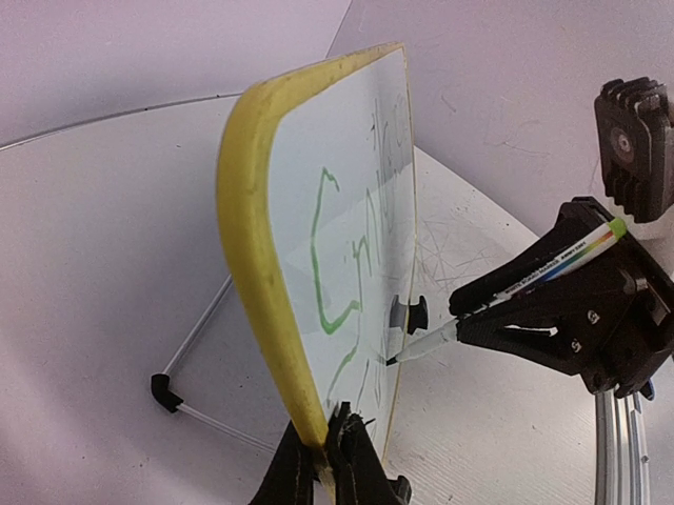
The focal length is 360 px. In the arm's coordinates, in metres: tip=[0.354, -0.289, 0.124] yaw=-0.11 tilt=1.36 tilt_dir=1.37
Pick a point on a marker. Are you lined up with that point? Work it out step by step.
Marker: at (607, 234)
Going straight down, the gripper lands at: (329, 427)
Error right in the picture ~ 0.105 m
Error up in the picture ~ 0.060 m
Picture right, in the arm's axes = (cos(yaw), sin(yaw)) = (cos(-0.11), sin(-0.11)) = (0.994, -0.110)
Picture up, in the arm's axes = (-sin(yaw), cos(yaw)) = (0.110, 0.994)
Move = error right * picture right + error up * picture up = 0.105 * (0.994, -0.110) + 0.060 * (0.110, 0.994) = (0.111, 0.048) m
New position = tip + move = (0.354, -0.289) + (0.111, 0.048) = (0.465, -0.241) m
Length of the move = sqrt(0.111**2 + 0.048**2) = 0.121 m
Lined up (within 0.02 m)? 0.121 >= 0.02, so no
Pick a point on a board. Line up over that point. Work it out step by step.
Board: at (317, 205)
Going straight down, the gripper lands at: (329, 427)
Error right in the picture ~ -0.023 m
Error up in the picture ~ 0.021 m
Picture right, in the arm's axes = (cos(yaw), sin(yaw)) = (cos(-0.11), sin(-0.11)) = (0.994, -0.110)
Picture up, in the arm's axes = (-sin(yaw), cos(yaw)) = (0.110, 0.994)
Move = error right * picture right + error up * picture up = -0.023 * (0.994, -0.110) + 0.021 * (0.110, 0.994) = (-0.021, 0.023) m
New position = tip + move = (0.354, -0.289) + (-0.021, 0.023) = (0.333, -0.266) m
Length of the move = sqrt((-0.021)**2 + 0.023**2) = 0.031 m
Lined up already (within 0.02 m)? 0.031 >= 0.02, so no
